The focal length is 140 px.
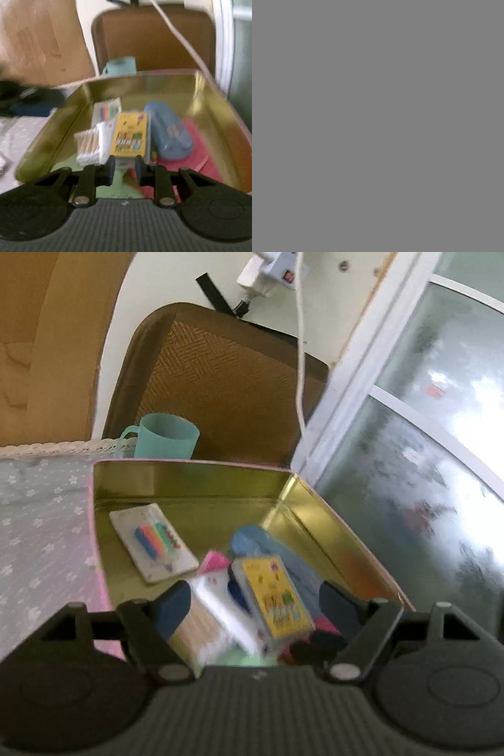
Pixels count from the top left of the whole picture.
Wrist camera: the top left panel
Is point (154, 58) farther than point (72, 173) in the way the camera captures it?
Yes

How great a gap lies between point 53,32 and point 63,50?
0.071 m

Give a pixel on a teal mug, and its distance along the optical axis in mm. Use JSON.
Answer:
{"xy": [121, 65], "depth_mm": 377}

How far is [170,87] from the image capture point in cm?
34.9

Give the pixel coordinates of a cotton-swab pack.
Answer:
(91,143)

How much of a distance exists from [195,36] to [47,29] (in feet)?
1.472

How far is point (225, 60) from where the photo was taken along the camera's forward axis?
0.311 metres

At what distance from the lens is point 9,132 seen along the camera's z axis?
373mm

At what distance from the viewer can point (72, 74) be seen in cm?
43.4

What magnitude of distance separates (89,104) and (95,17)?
258 mm

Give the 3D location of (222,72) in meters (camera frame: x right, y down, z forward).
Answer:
(0.289, -0.161, 0.339)

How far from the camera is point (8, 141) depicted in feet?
1.095

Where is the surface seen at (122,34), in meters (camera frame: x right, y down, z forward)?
(-0.008, -0.247, 0.336)

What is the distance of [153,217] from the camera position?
1.85 inches

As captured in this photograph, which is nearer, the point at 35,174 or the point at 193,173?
the point at 193,173

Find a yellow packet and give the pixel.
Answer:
(130, 134)

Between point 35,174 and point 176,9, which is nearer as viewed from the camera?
point 35,174

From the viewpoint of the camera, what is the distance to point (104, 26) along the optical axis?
1.056ft

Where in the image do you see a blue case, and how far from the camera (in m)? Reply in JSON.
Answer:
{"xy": [168, 128], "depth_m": 0.234}

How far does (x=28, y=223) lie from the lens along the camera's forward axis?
3.5 centimetres

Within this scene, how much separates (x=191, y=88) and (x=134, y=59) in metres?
0.175
